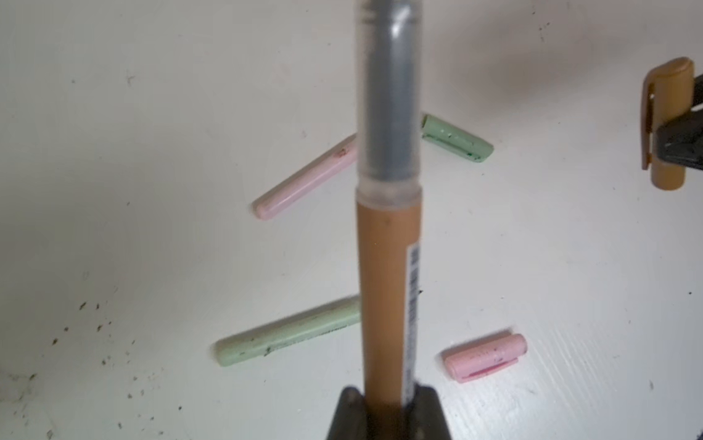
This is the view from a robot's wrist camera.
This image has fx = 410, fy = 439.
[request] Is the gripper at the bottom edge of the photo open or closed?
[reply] Closed on an object
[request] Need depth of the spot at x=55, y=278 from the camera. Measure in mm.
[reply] approximately 232 millimetres
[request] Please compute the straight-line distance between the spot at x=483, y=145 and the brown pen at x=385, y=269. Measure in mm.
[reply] approximately 250 millimetres
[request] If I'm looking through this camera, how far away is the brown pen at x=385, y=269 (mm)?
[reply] approximately 73 millimetres
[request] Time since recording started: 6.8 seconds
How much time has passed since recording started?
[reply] 6.8 seconds have passed since recording started.
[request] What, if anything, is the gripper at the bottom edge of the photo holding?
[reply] An uncapped brown pen
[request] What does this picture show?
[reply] A gripper holds an uncapped brown pen over a speckled white surface where pink and green pens and their caps lie, while a brown cap is held at the right edge.
